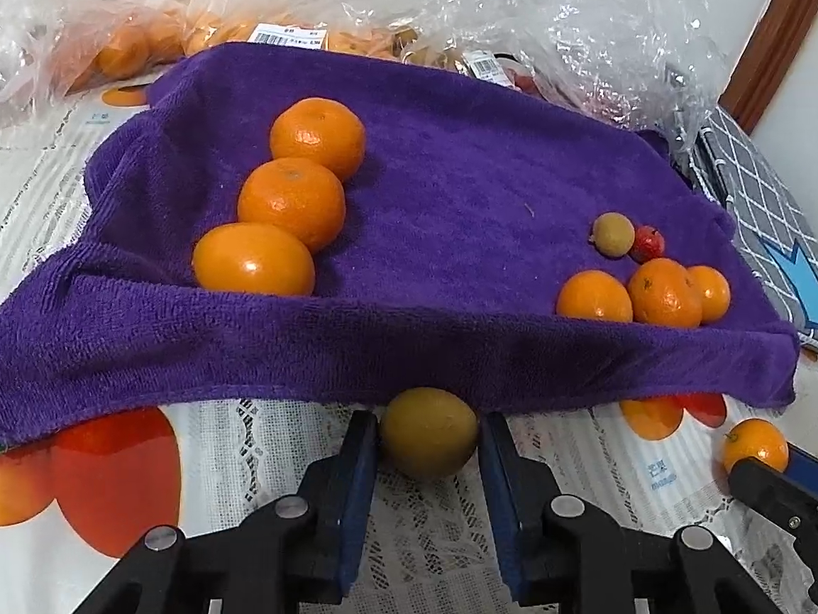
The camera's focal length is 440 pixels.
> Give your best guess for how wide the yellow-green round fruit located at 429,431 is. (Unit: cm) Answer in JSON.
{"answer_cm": 2.6}
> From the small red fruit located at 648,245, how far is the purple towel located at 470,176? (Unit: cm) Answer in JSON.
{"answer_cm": 11.0}
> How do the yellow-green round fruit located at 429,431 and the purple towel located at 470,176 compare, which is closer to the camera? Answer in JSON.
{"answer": "yellow-green round fruit"}
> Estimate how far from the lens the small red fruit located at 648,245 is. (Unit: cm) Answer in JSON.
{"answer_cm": 22.7}
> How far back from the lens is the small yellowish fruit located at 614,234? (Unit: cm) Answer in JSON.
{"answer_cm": 21.8}
